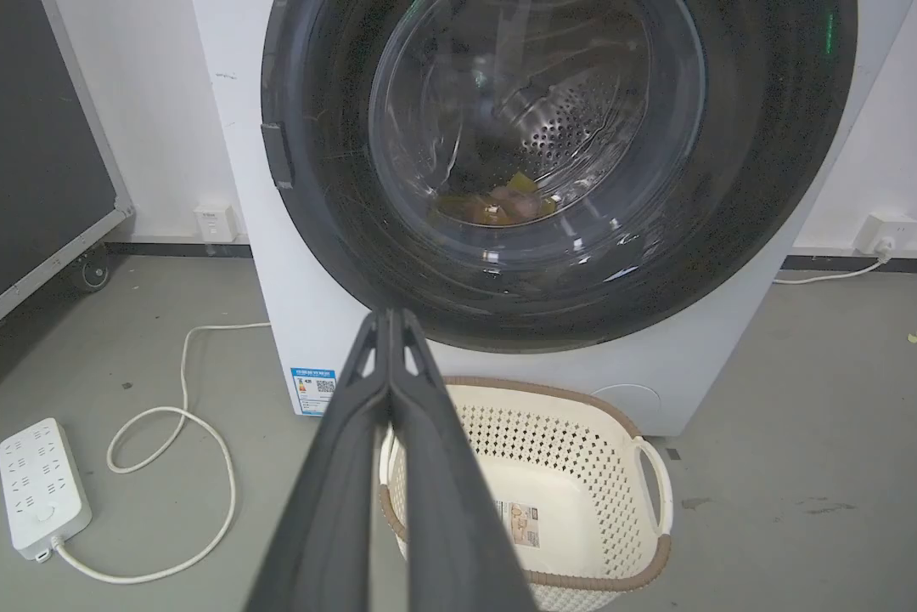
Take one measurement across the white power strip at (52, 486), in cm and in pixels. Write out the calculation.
True size ≈ 10.9 cm
Opposite edges: (5, 503), (78, 478)
Size in pixels = √((78 − 5)² + (503 − 478)²) = 77 px
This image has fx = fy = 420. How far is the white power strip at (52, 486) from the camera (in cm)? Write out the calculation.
Distance = focal length × true size / size in pixels = 420 × 10.9 / 77 = 59.5 cm
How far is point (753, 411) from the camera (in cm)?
69.4
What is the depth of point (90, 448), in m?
0.695
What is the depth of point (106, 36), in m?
0.883
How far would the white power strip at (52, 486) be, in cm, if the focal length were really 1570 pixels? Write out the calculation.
Distance = focal length × true size / size in pixels = 1570 × 10.9 / 77 = 222.2 cm
